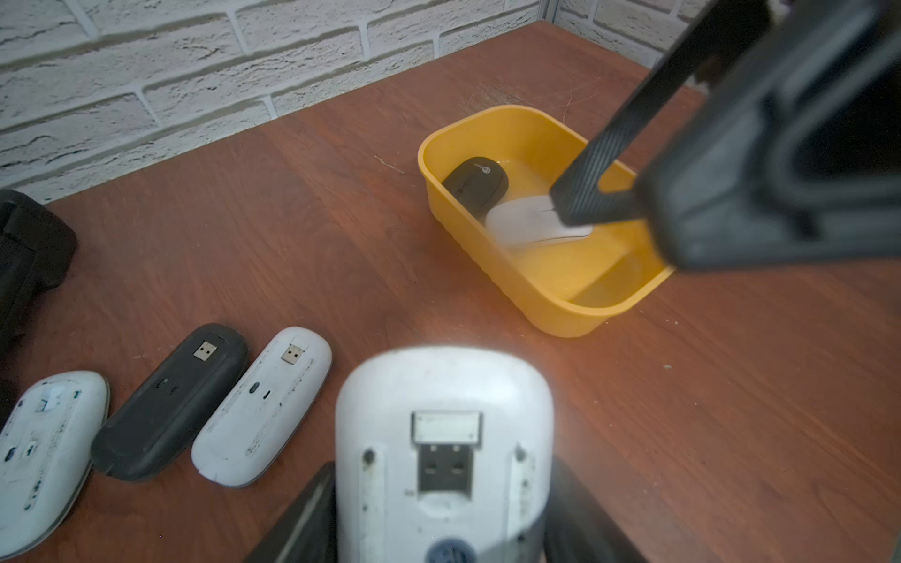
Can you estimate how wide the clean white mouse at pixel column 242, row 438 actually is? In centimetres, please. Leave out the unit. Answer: 5.4
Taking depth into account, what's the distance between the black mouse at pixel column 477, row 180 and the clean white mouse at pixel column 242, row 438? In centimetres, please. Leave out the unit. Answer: 29.8
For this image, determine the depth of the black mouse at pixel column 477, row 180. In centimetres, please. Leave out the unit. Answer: 34.4
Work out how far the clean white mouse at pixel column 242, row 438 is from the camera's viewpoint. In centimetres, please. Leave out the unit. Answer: 21.5
